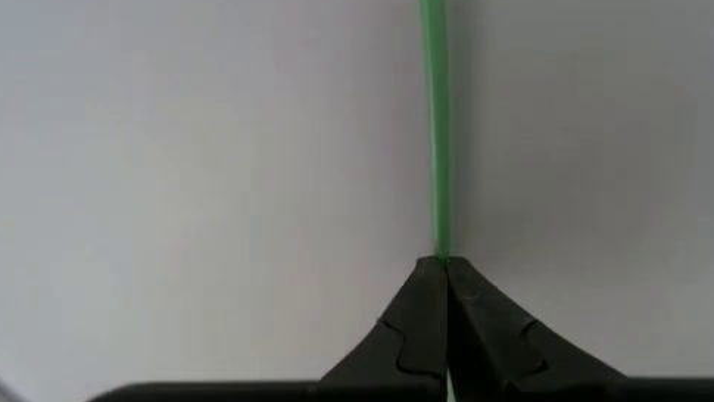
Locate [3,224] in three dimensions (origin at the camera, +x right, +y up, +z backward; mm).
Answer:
(-109, -7, -156)

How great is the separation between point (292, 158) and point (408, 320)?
0.048m

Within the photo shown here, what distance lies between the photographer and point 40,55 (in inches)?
4.67

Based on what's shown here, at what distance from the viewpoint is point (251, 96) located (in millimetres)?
103

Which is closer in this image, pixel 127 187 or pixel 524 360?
pixel 524 360

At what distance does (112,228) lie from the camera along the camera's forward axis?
5.45 inches

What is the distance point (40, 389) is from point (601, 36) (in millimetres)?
233

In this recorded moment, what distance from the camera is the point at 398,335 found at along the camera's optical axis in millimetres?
68

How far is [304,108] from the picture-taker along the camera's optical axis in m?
0.100

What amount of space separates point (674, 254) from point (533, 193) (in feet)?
0.101

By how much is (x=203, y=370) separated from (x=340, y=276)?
0.068 meters

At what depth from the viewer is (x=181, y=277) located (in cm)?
13.7

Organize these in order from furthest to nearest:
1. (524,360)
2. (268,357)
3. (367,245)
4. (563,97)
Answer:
(268,357) > (367,245) > (563,97) > (524,360)

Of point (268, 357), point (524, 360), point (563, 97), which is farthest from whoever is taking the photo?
point (268, 357)

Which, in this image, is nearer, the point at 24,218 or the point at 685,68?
the point at 685,68

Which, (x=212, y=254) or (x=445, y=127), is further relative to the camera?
(x=212, y=254)

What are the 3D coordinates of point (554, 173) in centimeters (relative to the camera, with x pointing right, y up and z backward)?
(4.0, 0.6, -9.3)

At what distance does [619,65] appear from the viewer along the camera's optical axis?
0.080m

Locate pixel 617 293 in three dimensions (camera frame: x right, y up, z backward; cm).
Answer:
(5.7, -2.0, -9.9)

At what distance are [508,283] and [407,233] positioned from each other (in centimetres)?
2.7

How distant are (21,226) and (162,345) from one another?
56 millimetres

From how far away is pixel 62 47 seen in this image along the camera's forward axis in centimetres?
11.5

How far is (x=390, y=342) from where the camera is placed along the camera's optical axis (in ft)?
0.217
